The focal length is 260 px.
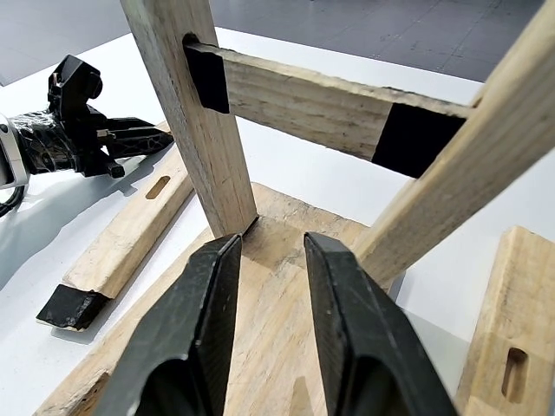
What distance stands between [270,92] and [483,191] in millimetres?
77

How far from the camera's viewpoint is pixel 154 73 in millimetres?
110

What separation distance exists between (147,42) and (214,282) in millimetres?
97

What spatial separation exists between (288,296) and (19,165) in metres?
0.258

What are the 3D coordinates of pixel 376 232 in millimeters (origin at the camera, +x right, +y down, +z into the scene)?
(42, 4, 110)

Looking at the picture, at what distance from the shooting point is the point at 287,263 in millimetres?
180

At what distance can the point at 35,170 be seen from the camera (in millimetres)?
240

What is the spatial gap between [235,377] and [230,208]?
0.316ft

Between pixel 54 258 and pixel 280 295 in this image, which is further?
pixel 54 258

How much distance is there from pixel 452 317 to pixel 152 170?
306 millimetres

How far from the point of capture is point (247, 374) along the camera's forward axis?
14.2cm

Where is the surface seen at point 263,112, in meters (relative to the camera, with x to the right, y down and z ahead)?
(-0.005, -0.045, 0.105)

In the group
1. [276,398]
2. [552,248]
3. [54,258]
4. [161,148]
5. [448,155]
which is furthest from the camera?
[161,148]

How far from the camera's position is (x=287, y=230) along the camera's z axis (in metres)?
0.197

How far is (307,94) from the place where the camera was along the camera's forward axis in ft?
0.298

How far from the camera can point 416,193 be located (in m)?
0.088

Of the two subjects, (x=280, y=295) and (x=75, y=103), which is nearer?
(x=280, y=295)

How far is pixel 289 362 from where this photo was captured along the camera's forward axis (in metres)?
0.144

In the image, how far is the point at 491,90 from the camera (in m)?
0.064

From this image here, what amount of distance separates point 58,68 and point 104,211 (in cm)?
13.1

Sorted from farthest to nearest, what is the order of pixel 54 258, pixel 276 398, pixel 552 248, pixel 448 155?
pixel 54 258
pixel 552 248
pixel 276 398
pixel 448 155

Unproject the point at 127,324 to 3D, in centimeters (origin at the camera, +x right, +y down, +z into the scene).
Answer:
(-9.3, 6.3, 16.6)

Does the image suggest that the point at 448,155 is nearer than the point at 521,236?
Yes
